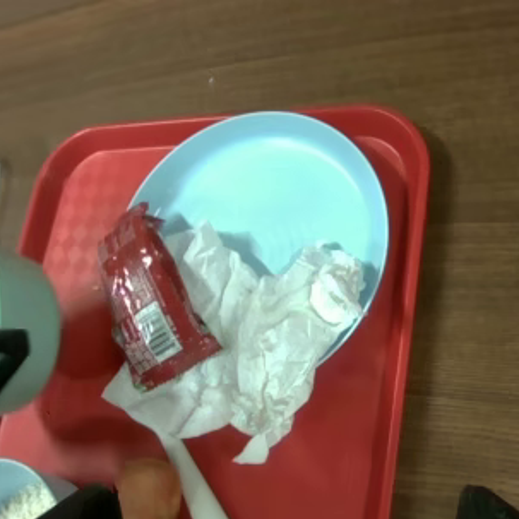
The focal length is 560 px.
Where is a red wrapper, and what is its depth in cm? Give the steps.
Position in the image: (165, 340)
Opposite edges: (112, 312), (181, 280)
Size in pixels = sqrt((181 - 112)**2 + (312 - 280)**2) = 76 px
Physical size ~ 4.6 cm
Depth = focal length * physical size / size in pixels = 560 * 4.6 / 76 = 33.9 cm
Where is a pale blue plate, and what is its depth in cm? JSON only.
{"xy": [268, 177], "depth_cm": 36.4}
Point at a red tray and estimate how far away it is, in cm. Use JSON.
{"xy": [307, 504], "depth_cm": 30.2}
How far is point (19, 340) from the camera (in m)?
0.29
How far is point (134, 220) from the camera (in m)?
0.35
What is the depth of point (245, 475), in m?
0.32
